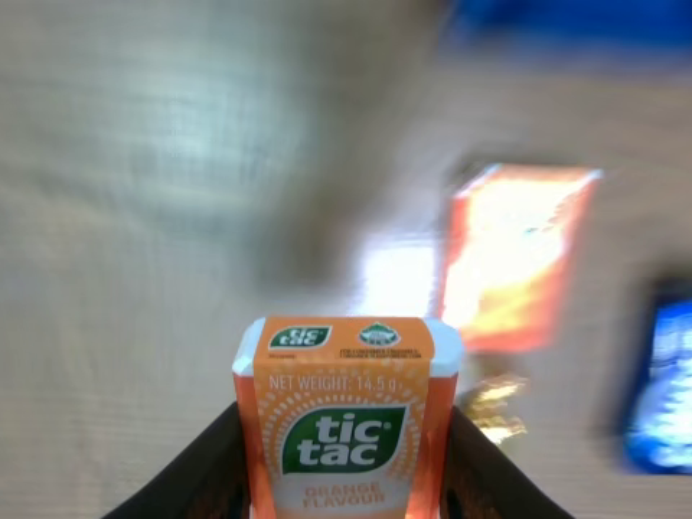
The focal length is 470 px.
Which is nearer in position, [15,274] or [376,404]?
[376,404]

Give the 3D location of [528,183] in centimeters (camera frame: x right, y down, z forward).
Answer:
(6.6, -2.8, 17.2)

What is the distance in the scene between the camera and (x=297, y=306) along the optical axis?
18.0cm

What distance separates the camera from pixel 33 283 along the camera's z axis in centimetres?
17.1

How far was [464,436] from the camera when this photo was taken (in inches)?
2.82

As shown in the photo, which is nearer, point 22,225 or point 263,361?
point 263,361

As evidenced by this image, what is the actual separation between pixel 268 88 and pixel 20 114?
0.084 m

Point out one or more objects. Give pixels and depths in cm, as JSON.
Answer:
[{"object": "orange mint box", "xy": [349, 404], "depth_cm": 7.1}]

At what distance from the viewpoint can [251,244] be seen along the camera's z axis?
0.564 feet

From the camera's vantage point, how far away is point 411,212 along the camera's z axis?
0.172 metres

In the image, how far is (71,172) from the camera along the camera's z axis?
0.160 m

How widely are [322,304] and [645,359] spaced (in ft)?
0.451

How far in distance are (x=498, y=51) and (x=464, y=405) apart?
0.138m

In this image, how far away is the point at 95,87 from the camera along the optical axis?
0.153 m

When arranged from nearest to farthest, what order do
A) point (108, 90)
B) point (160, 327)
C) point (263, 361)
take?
1. point (263, 361)
2. point (108, 90)
3. point (160, 327)

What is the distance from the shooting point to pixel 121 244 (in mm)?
169

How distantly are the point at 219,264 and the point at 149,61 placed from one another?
73 mm

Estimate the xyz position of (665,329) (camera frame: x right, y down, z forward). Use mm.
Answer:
(130, 29, 192)
